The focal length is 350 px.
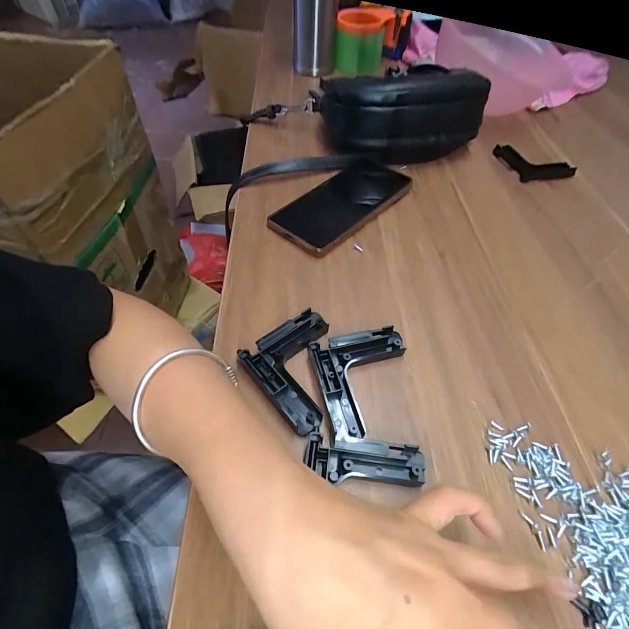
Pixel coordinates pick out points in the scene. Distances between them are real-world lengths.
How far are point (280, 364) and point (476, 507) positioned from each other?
0.15 m

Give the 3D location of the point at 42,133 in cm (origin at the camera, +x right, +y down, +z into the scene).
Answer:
(-28.7, -19.1, 37.4)

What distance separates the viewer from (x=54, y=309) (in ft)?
0.73

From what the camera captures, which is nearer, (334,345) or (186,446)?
(186,446)

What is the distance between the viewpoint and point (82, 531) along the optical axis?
0.970 feet

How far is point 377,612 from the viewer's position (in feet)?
0.41

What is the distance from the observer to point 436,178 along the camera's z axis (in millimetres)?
419

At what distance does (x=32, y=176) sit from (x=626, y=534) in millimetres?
559

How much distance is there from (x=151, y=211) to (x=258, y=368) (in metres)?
0.50

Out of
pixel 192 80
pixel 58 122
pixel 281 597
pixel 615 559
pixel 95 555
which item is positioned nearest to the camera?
pixel 281 597

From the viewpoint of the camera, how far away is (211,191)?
108.9 cm

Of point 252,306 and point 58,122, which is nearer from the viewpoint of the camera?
point 252,306

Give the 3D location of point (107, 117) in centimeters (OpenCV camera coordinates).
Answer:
(-26.8, -25.6, 45.8)

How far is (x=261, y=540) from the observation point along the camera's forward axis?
138 mm

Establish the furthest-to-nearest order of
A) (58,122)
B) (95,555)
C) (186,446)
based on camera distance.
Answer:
(58,122)
(95,555)
(186,446)

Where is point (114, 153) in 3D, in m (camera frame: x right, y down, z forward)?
(-0.268, -0.215, 0.474)

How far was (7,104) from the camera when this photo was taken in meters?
0.55

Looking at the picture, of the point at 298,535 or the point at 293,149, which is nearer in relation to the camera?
the point at 298,535

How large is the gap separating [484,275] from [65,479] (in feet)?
1.44

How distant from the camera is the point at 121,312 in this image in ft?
0.79

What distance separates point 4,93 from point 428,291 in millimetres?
690

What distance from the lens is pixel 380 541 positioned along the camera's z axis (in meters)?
0.14

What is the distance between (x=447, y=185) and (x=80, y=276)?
37.8 cm
